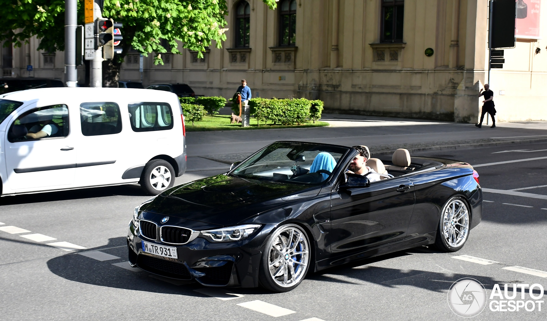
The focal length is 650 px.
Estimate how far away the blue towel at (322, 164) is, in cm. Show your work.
Edges: (325, 151), (314, 172)
Real size ≈ 22.9 cm
Size in the image = √((325 − 314)² + (172 − 151)²) = 24 px
Distance from the camera = focal length × real size ÷ size in the image = 650 × 22.9 ÷ 24 = 620.2 cm
